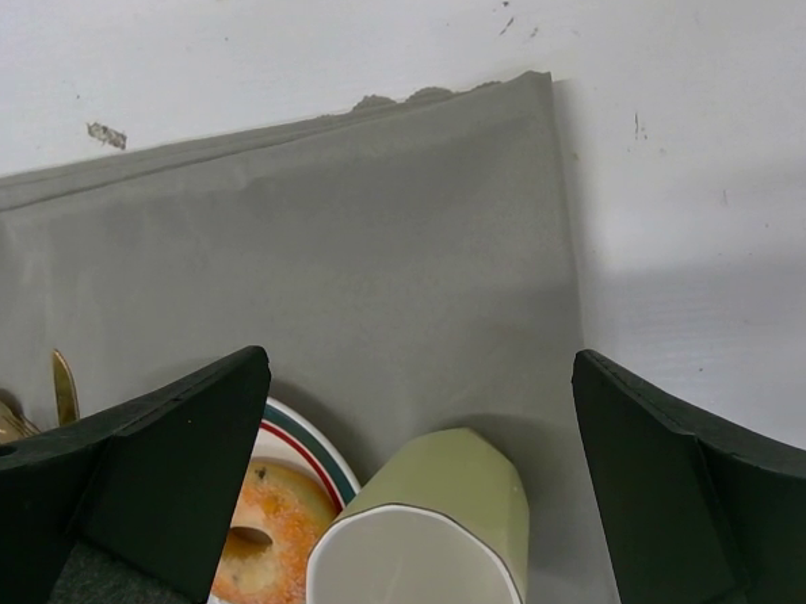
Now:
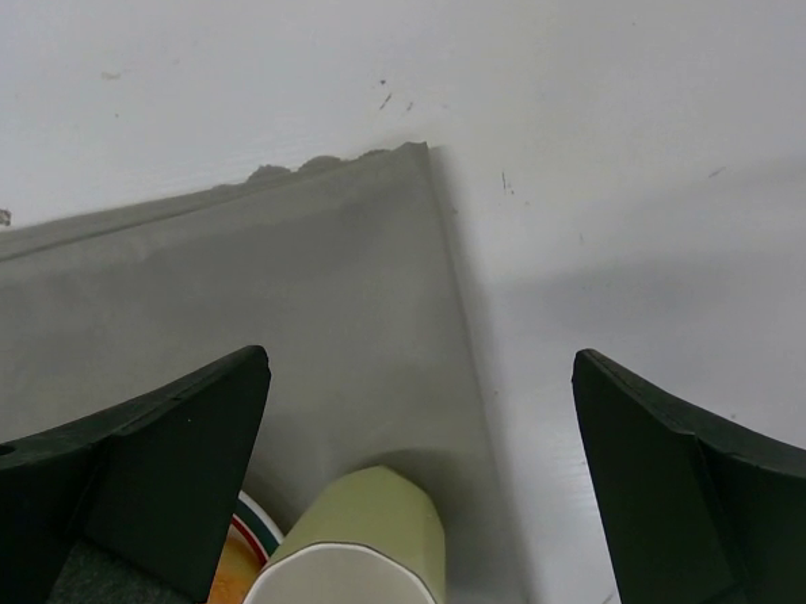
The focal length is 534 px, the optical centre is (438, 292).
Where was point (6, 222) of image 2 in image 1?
[121, 146]
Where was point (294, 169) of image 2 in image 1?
[400, 101]
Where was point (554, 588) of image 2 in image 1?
hidden
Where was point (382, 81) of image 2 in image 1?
[505, 3]
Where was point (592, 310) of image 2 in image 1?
[728, 283]
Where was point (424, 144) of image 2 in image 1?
[548, 75]
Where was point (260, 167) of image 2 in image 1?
[365, 97]
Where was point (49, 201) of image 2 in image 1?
[160, 125]
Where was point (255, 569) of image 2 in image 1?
[329, 514]
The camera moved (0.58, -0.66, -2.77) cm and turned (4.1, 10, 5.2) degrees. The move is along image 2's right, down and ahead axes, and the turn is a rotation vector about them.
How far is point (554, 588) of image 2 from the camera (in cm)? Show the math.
In image 1: hidden, so can't triangulate
Estimated depth ≈ 31.7 cm
